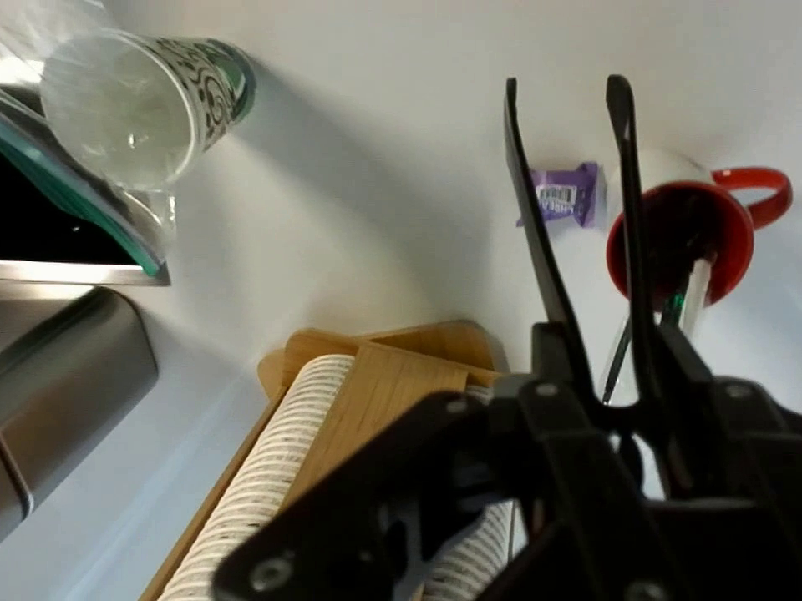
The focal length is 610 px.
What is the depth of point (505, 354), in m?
0.56
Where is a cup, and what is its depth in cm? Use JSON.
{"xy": [144, 97], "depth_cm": 36.5}
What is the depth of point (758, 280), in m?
0.50
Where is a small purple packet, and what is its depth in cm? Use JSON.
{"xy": [568, 190], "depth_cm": 45.6}
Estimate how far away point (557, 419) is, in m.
0.12
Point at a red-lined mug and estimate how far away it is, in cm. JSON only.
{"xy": [765, 209], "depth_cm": 38.5}
